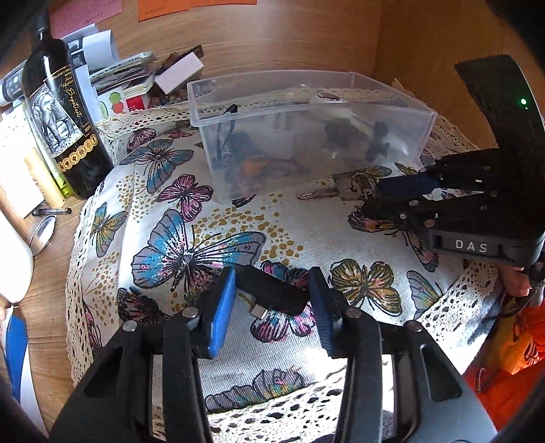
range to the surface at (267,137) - 132 mm
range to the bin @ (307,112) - 125 mm
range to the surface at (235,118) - 112 mm
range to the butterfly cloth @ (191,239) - 140 mm
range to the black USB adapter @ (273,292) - 111 mm
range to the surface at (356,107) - 132 mm
